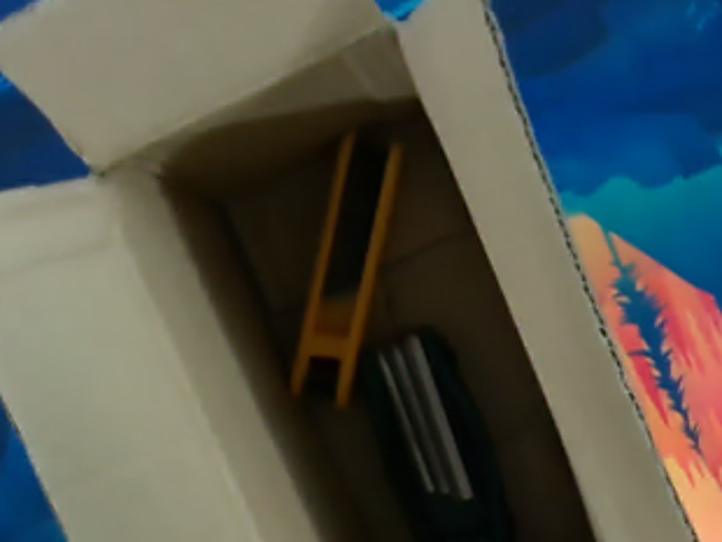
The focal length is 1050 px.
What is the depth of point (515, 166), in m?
0.29
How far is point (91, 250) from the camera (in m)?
0.33
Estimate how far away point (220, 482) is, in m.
0.34
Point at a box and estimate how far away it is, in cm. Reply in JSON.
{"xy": [126, 275], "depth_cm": 33.3}
